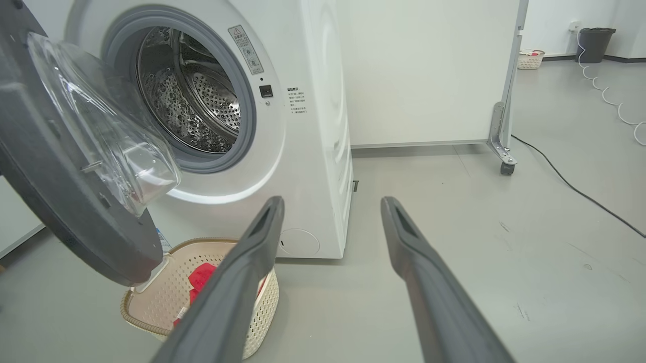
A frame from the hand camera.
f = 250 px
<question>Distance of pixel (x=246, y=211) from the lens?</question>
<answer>62 cm.</answer>
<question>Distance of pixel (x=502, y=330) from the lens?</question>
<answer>48 cm.</answer>
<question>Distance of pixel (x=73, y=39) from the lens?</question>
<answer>43 cm.</answer>
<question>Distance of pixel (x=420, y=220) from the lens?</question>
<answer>80 cm.</answer>
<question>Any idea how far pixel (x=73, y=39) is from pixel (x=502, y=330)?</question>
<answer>99 cm.</answer>
